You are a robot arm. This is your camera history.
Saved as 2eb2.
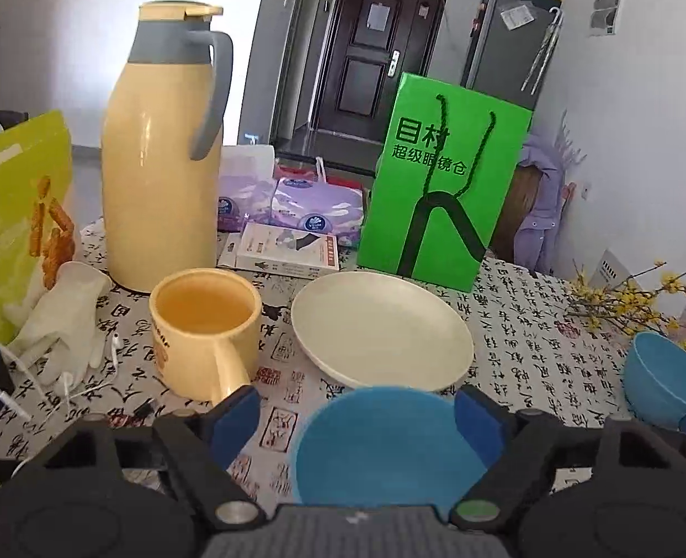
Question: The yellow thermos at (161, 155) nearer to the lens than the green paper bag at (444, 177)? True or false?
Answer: true

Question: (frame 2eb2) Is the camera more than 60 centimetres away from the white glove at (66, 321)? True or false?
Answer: false

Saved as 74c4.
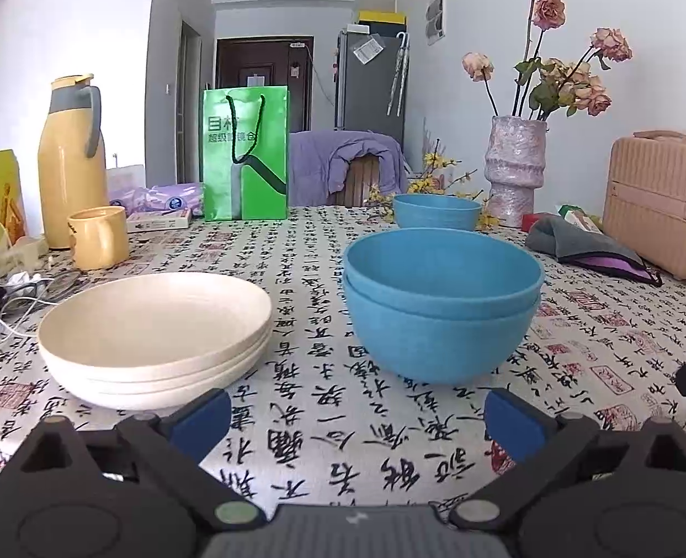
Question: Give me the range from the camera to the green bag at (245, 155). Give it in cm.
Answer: 76.2

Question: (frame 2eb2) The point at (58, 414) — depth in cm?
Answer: 26.7

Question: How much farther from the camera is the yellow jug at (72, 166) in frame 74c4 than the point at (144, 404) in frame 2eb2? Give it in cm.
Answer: 28.1

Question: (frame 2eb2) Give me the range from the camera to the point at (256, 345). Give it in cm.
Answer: 33.6

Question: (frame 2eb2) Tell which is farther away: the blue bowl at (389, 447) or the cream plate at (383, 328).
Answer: cream plate

